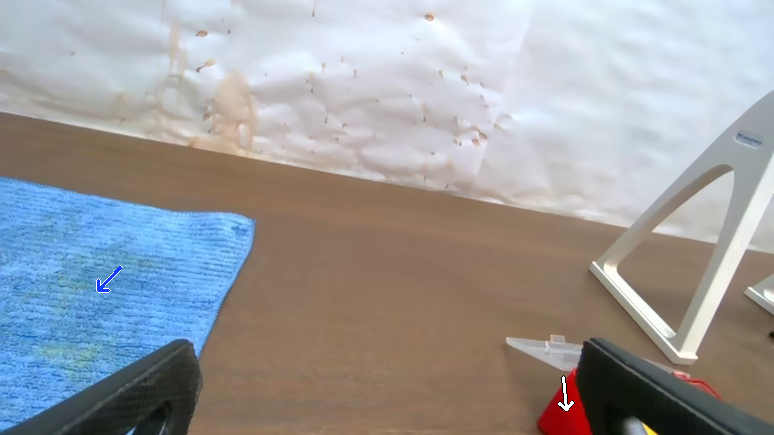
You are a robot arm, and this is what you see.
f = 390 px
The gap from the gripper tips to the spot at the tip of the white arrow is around 9.9 inches.
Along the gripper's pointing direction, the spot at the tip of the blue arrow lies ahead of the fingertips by 6.4 inches.
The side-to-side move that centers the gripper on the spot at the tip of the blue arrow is 9.1 inches to the left.
